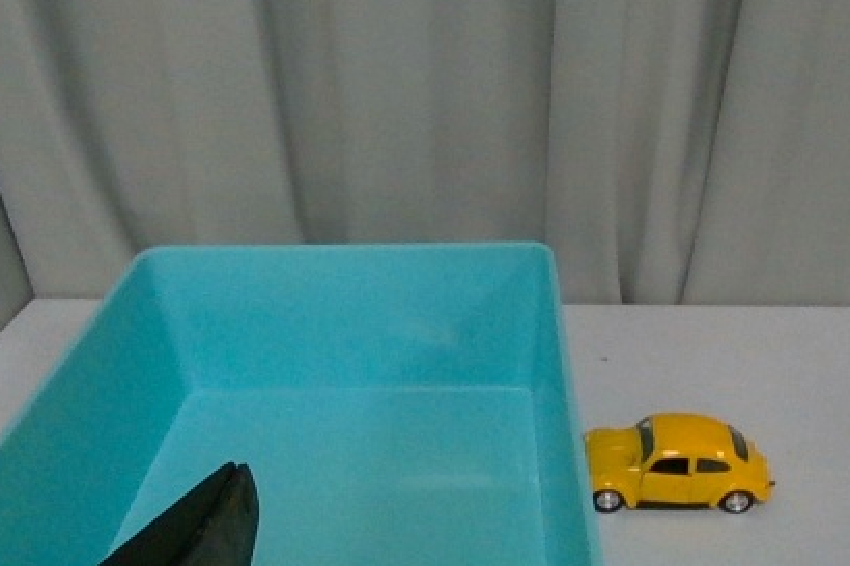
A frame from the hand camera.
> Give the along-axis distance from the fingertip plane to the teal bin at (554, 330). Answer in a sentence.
To be level with the teal bin at (554, 330), the gripper must still advance 27.4 cm.
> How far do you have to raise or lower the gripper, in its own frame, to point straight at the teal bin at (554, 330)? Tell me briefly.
It's 15.4 cm down in the gripper's frame.
